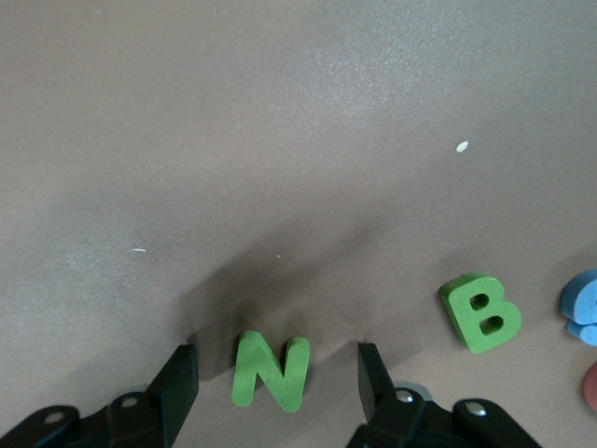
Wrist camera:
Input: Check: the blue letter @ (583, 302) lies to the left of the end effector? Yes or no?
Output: No
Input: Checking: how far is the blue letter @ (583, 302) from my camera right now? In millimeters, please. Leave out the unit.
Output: 145
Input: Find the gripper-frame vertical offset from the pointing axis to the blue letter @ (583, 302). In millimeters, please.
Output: up by 30
